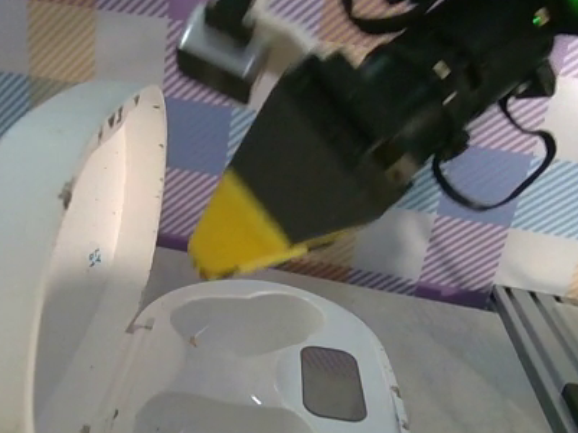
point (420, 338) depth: 55.9 centimeters.
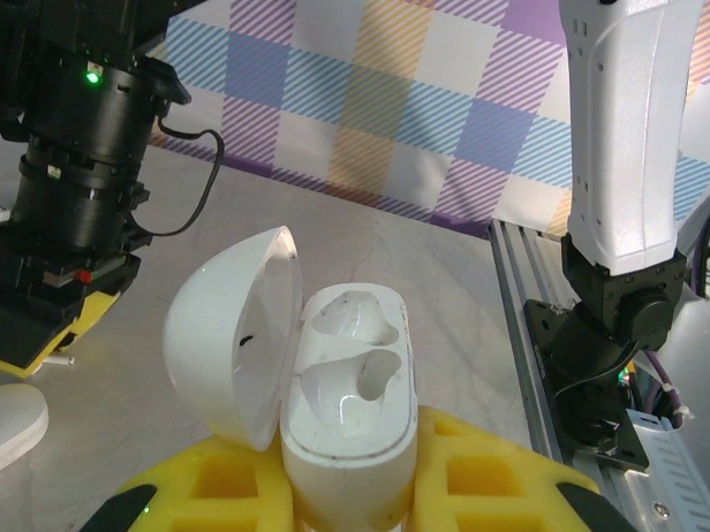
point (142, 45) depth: 22.7 centimeters.
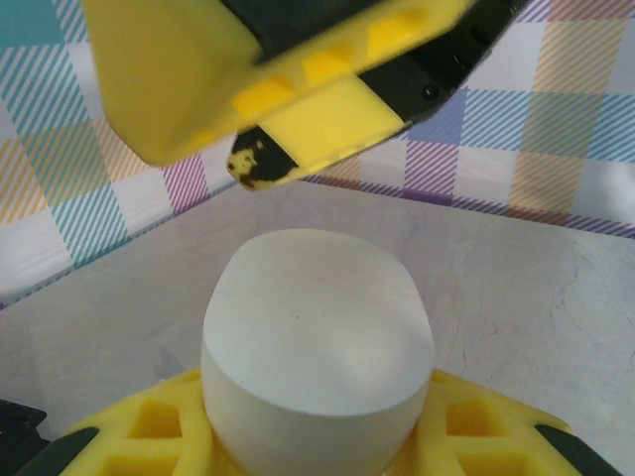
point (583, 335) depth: 35.6 centimeters.
